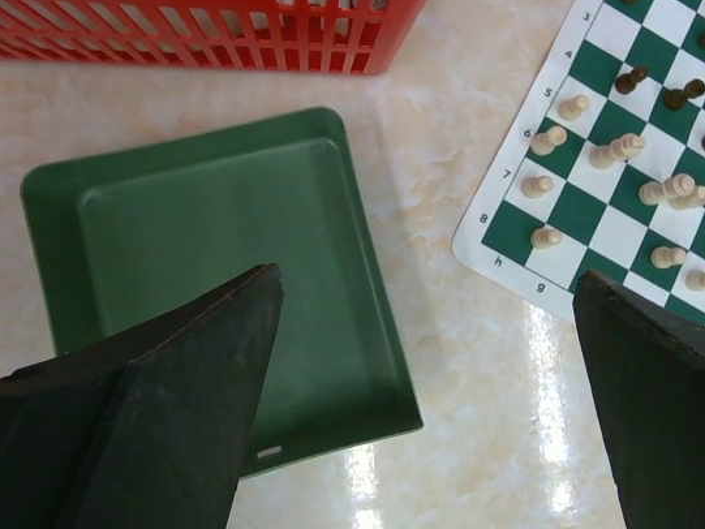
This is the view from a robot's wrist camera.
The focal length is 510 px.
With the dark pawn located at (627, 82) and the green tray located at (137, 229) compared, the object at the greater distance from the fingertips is the dark pawn.
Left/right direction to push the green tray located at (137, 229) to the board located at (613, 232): right.
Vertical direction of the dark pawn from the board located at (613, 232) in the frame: up
